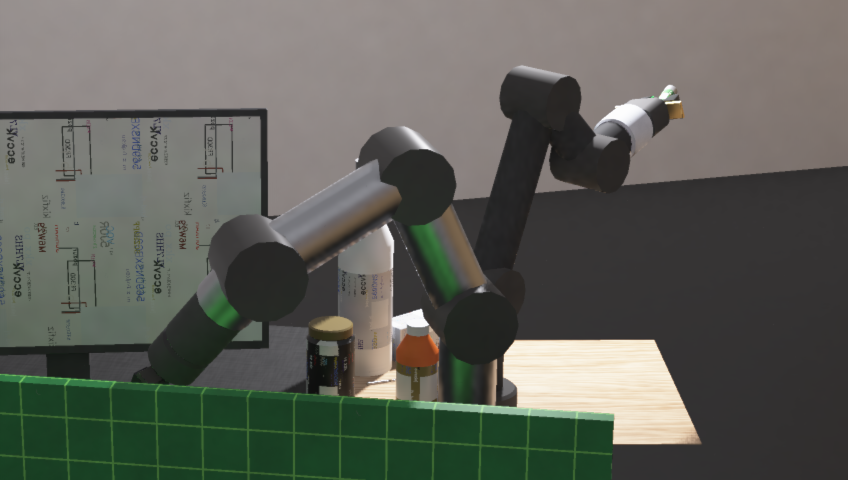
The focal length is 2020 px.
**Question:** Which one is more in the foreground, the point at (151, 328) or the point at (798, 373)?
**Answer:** the point at (151, 328)

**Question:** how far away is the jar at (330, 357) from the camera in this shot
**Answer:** 2.65 m

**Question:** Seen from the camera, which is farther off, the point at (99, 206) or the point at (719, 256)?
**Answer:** the point at (719, 256)

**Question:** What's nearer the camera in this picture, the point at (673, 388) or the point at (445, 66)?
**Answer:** the point at (673, 388)

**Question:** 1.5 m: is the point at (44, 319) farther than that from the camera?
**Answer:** yep

